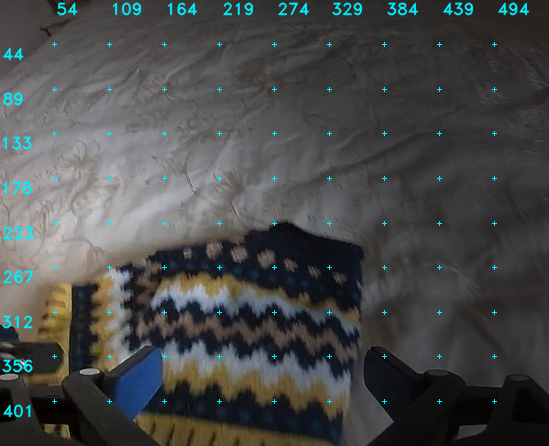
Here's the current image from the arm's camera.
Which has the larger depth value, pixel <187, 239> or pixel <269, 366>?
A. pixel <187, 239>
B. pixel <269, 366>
A
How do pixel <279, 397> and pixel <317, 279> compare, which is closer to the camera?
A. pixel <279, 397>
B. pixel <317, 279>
A
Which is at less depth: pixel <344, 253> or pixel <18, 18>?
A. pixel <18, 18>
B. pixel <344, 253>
B
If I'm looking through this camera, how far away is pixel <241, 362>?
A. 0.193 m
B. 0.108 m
A
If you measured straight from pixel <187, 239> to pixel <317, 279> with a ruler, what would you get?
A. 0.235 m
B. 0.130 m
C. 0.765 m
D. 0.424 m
B
